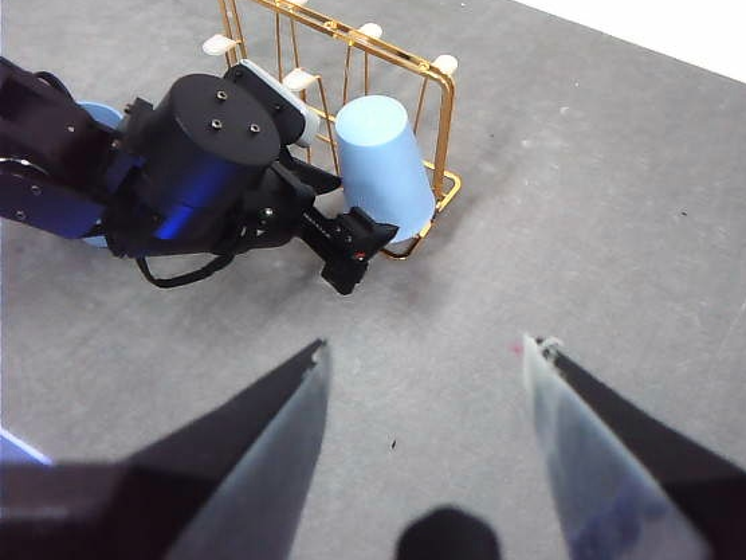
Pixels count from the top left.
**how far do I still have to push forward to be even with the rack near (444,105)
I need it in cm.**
37.7 centimetres.

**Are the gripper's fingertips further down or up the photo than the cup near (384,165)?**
Down.

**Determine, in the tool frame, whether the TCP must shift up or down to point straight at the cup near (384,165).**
Down.

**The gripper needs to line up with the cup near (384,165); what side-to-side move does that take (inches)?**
Left by 1.6 inches.

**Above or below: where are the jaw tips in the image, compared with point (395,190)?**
Below.

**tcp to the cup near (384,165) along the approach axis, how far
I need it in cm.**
33.4 centimetres.

